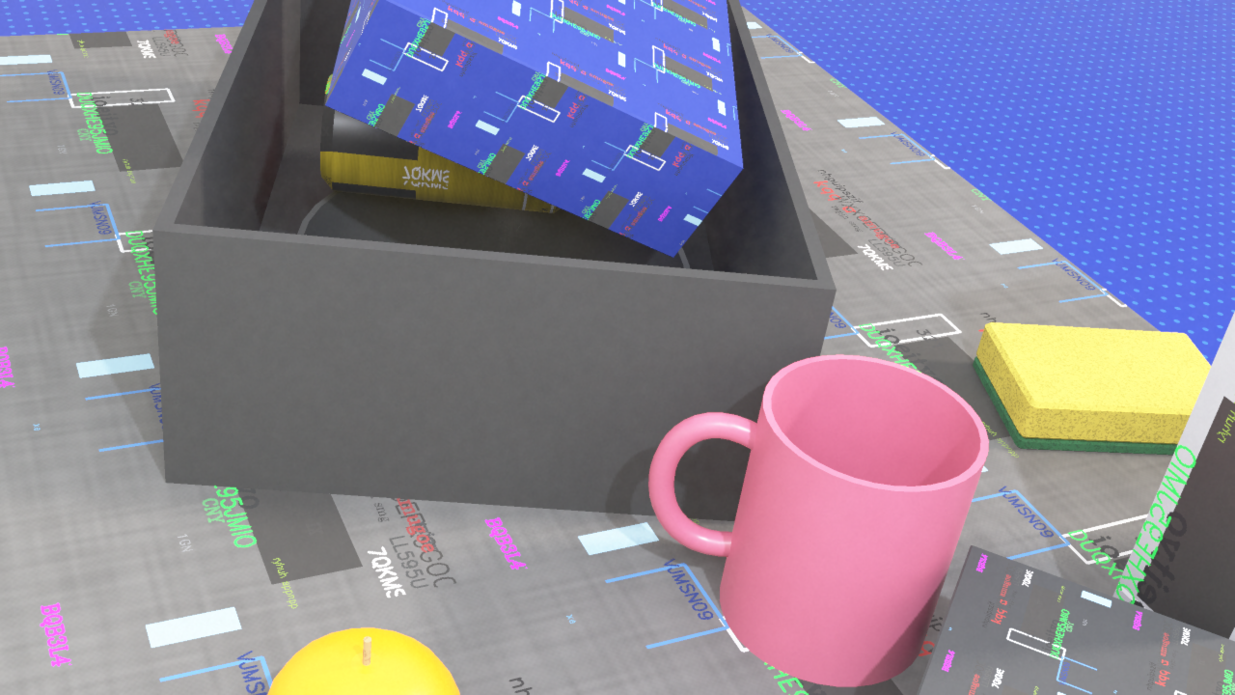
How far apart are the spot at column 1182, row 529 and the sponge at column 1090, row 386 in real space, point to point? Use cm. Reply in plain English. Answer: The direct distance between the spot at column 1182, row 529 and the sponge at column 1090, row 386 works out to 17.7 centimeters.
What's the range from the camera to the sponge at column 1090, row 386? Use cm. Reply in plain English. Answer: The distance from the camera to the sponge at column 1090, row 386 is 71.0 centimeters.
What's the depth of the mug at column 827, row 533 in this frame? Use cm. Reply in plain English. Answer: The picture puts the mug at column 827, row 533 at a depth of 52.0 centimeters.
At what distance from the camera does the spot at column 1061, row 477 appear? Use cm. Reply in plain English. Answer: In camera coordinates, the spot at column 1061, row 477 has a depth of 69.0 centimeters.
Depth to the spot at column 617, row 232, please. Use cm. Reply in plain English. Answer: In this image, the depth of the spot at column 617, row 232 is roughly 64.4 centimeters.
